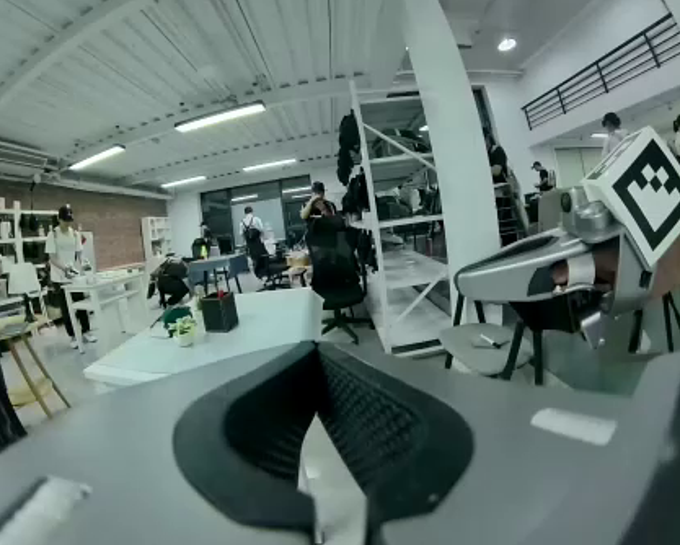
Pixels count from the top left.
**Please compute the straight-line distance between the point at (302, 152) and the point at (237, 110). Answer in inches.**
roughly 77.5 inches

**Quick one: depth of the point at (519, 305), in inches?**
roughly 7.7 inches

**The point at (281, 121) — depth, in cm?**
roughly 333.7 centimetres

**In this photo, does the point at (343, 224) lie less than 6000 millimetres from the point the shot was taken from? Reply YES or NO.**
YES

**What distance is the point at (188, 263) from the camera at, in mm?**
roughly 3452 millimetres

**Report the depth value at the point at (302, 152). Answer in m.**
roughly 4.069 metres

